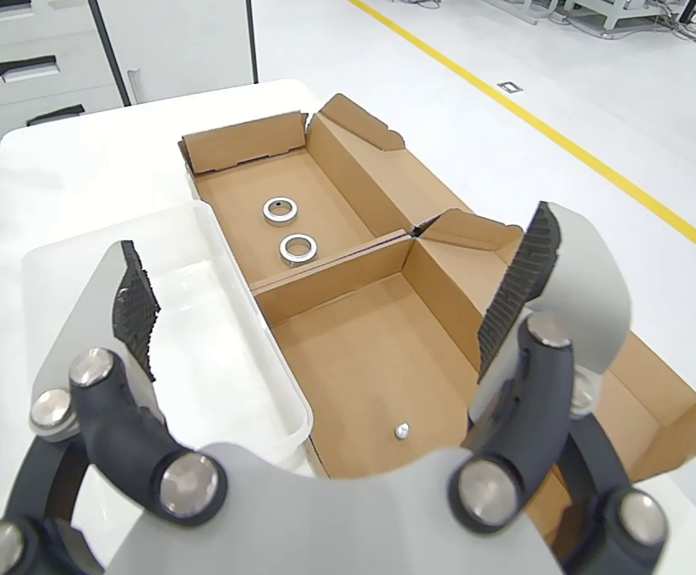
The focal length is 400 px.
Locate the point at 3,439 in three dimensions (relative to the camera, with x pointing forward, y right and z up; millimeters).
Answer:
(392, -332, -147)

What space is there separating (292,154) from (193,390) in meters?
0.422

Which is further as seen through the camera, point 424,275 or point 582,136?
point 582,136

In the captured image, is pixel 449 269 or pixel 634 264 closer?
pixel 449 269

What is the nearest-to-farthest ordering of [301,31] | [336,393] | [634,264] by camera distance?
1. [336,393]
2. [634,264]
3. [301,31]

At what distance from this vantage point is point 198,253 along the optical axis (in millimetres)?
525

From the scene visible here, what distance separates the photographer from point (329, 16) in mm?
2764

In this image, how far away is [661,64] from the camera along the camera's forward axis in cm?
261.9

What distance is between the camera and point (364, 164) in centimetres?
59.5

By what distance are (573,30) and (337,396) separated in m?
3.752

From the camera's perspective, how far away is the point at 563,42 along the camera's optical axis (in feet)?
8.906

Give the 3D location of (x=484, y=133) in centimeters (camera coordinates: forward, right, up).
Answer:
(192.7, 68.5, 77.1)

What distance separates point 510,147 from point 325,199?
1.599 meters

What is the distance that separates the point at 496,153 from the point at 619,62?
1746mm

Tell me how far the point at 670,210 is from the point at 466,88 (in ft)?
4.042

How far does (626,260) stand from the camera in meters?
1.507

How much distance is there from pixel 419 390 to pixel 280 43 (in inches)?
106.09

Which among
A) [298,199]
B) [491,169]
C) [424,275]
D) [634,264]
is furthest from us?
[491,169]

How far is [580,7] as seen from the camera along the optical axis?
124.75 inches

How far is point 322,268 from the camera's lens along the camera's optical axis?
1.510 feet

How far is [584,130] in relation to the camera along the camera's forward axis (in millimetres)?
2010

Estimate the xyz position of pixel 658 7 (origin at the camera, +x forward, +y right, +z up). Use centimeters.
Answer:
(294.6, 270.3, 237.1)

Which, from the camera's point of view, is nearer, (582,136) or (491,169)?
(491,169)
